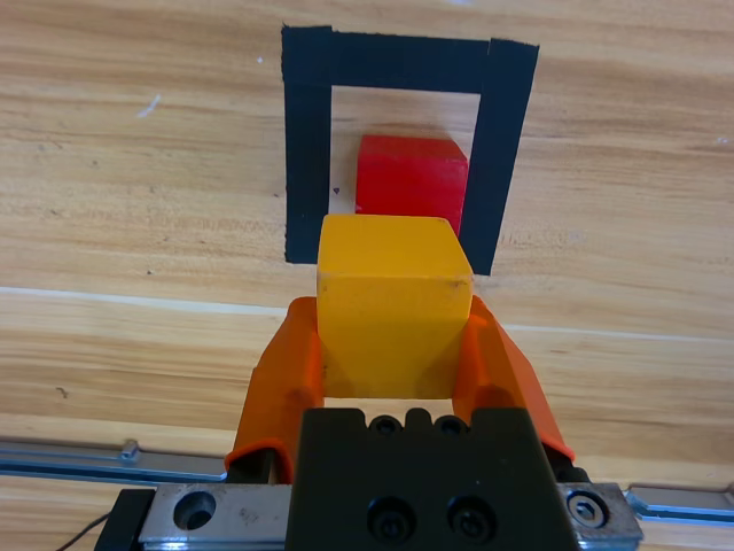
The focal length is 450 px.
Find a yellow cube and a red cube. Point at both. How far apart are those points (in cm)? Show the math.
Yellow cube: pixel (392, 301), depth ≈ 11.8 cm
Red cube: pixel (412, 183), depth ≈ 16.7 cm
Gap in the image plane ≈ 4.3 cm
Depth gap = 16.7 - 11.8 = 4.9 cm
Straight-line distance = √(gap in the image plane² + depth gap²) = √(4.3² + 4.9²) = 6.5 cm
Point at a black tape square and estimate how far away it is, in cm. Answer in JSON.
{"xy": [307, 150], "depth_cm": 19.9}
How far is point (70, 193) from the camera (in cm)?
21.2
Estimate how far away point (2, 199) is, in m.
0.214
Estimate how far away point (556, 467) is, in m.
0.089
